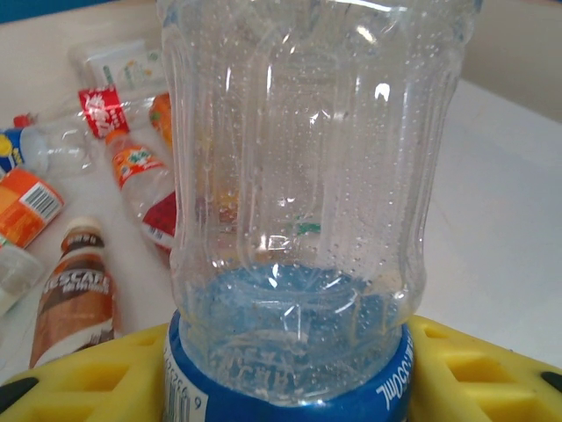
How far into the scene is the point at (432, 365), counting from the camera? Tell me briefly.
Somewhere near 7.0cm.
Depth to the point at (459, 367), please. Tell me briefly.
6.9cm from the camera.
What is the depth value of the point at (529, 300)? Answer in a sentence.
It's roughly 32.7cm from the lens.
